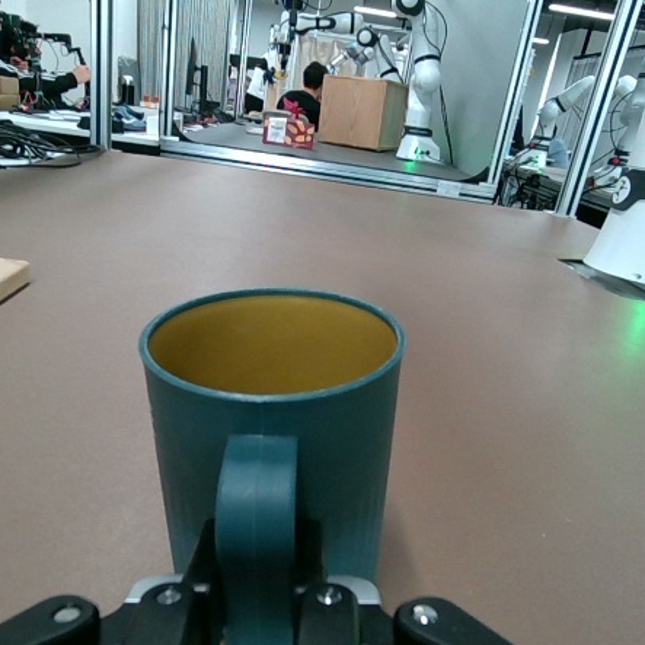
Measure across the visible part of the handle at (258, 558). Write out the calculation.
Physical span ≈ 1.7 cm
Edge pixels: (218, 558), (293, 559)
Span in pixels = √((293 - 218)² + (559 - 558)²) = 75 px
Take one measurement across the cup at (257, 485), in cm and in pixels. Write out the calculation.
Physical span ≈ 6.6 cm
Edge pixels: (164, 500), (387, 465)
Span in pixels = √((387 - 164)² + (500 - 465)²) = 226 px
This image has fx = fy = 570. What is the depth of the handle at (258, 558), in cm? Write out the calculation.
Distance = focal length · physical span / span in pixels = 570 · 1.7 / 75 = 12.9 cm
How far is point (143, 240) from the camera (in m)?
0.644
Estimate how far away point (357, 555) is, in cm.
16.7
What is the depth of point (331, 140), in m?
2.740
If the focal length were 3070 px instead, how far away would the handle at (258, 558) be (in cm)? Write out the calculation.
Distance = focal length · physical span / span in pixels = 3070 · 1.7 / 75 = 69.6 cm
